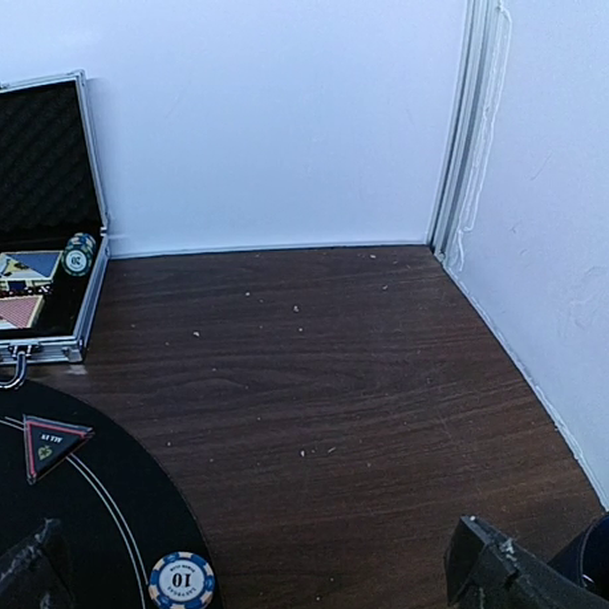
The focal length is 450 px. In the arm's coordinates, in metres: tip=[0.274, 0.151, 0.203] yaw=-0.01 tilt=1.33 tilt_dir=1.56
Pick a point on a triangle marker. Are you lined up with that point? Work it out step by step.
Triangle marker: at (51, 441)
Where the gripper would land, going straight down: below the picture
Offset right in the picture ≈ -0.174 m
Offset up in the picture ≈ 0.160 m
Picture right, in the arm's axes = (cos(yaw), sin(yaw)) = (cos(-0.01), sin(-0.01)) = (1.000, -0.010)
Picture up, in the arm's axes = (-sin(yaw), cos(yaw)) = (0.010, 1.000)
Move = offset right * picture right + offset up * picture up = -0.174 * (1.000, -0.010) + 0.160 * (0.010, 1.000) = (-0.172, 0.162) m
New position = tip + move = (0.274, 0.151) + (-0.172, 0.162) = (0.102, 0.313) m
Distance to move = sqrt((-0.172)^2 + 0.162^2) = 0.236 m
Lined up (within 0.02 m)? 0.236 >= 0.02, so no
